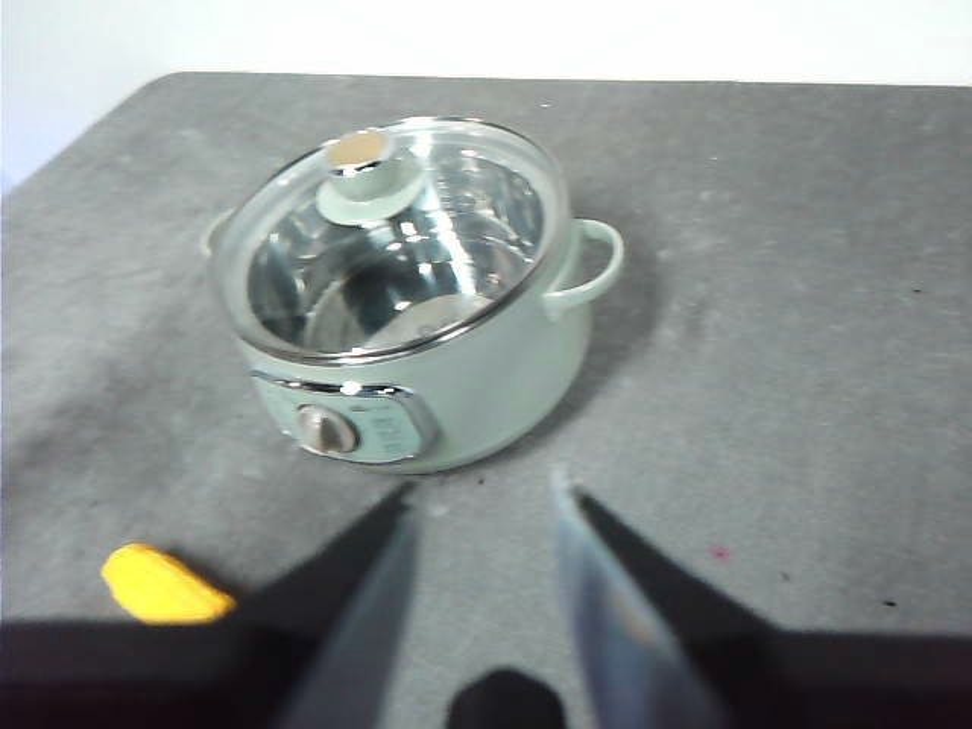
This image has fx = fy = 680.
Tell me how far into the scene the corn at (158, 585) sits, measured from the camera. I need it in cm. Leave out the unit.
43.1

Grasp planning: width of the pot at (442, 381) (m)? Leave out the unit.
0.244

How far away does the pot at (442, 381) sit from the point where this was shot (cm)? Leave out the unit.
38.9

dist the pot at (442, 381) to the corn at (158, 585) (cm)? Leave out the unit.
22.6

